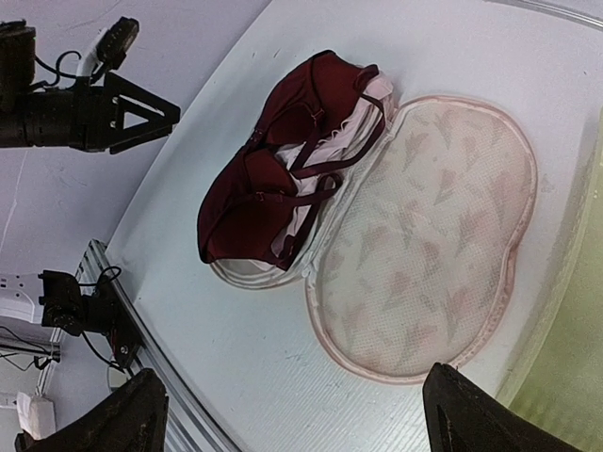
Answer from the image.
Q1. What depth would a depth sensor at the camera report for the spot at (x=439, y=296)?
A1. 277 mm

Q2. Please report the distance between the lens and the spot at (x=381, y=441).
A2. 256 mm

Q3. depth from camera for the spot at (x=488, y=147)
A3. 291 mm

Q4. Which is nearer in depth, the spot at (x=172, y=292) or the spot at (x=500, y=373)?
A4. The spot at (x=500, y=373)

Q5. Give me the range from the camera to the spot at (x=147, y=306).
A5. 482 mm

Q6. Give me the range from the camera to the spot at (x=500, y=37).
A6. 315 mm

